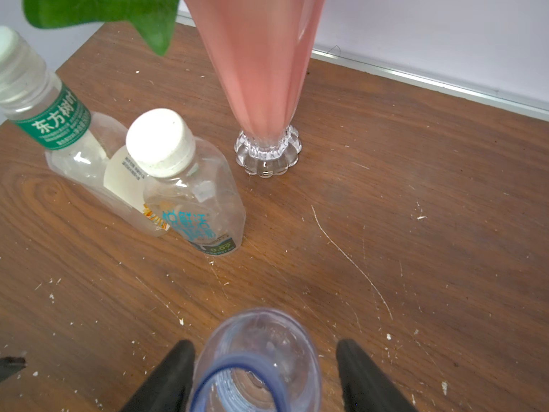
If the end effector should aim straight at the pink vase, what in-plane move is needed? Shift 0.1 cm to the left and 11.7 cm up.
